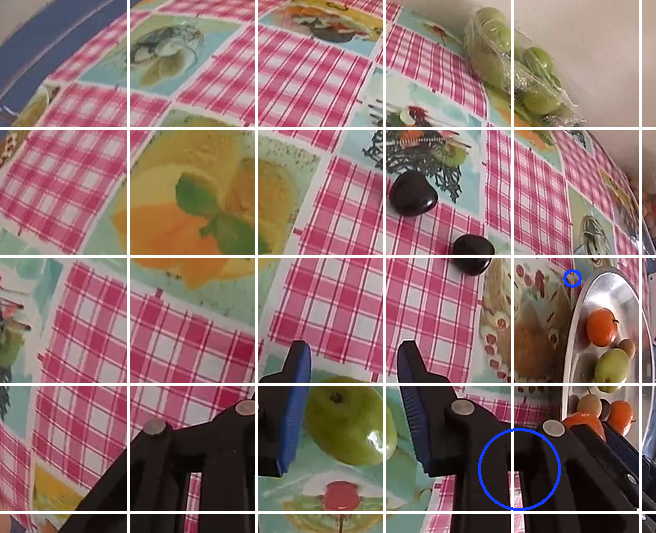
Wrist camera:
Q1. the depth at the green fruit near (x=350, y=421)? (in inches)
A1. ~4.4 inches.

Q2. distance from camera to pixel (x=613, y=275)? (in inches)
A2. ~8.1 inches.

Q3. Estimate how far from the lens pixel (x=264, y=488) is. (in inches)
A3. ~5.0 inches.

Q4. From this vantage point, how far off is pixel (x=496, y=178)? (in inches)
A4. ~9.2 inches.

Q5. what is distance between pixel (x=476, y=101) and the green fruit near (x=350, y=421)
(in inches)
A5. ~12.3 inches.

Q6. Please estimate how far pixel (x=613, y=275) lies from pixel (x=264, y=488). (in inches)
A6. ~13.3 inches.

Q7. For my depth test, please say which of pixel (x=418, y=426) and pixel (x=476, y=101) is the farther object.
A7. Pixel (x=476, y=101).

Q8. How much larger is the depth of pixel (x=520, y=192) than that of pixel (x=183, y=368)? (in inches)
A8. ~4.0 inches.

